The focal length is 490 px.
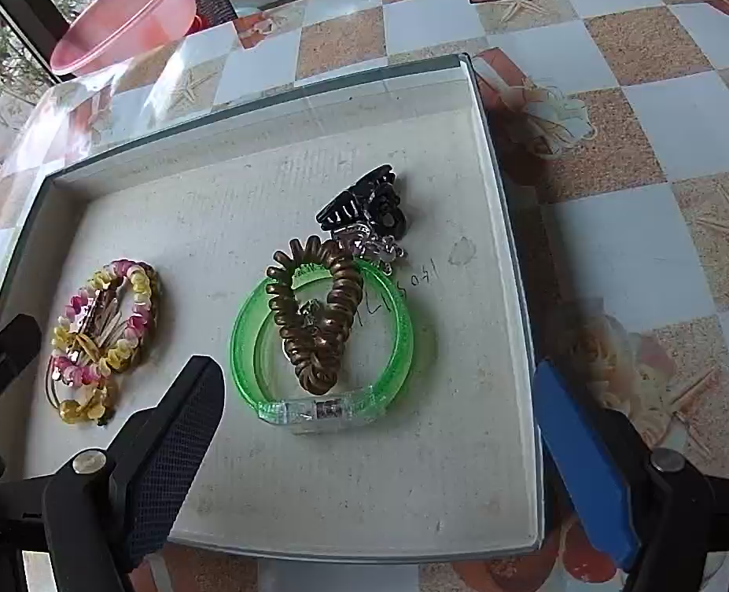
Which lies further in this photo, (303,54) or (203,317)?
(303,54)

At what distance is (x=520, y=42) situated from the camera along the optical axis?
24.7 centimetres

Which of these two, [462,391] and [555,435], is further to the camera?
[462,391]

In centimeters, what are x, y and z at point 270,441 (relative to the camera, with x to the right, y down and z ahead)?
(-3.8, 5.9, 18.7)

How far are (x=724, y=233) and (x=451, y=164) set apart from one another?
0.132 meters

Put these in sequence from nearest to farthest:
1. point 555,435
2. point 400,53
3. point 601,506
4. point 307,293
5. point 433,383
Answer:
point 601,506, point 555,435, point 433,383, point 307,293, point 400,53

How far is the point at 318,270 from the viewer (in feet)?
0.669

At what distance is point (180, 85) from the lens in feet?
1.107

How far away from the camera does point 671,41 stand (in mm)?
211

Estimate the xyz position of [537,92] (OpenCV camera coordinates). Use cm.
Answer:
(9.2, -10.6, 22.7)

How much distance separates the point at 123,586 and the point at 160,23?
3.263 ft

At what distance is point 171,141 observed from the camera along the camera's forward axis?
0.257 metres

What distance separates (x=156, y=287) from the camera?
0.233 m

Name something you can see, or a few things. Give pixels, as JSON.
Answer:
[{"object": "tray", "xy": [503, 254]}, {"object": "coiled hair tie", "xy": [315, 310]}]

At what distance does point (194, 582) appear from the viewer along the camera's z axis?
0.564 feet

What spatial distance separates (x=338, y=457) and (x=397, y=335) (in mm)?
52

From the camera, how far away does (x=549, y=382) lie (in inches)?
4.06

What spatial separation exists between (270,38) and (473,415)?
307 mm
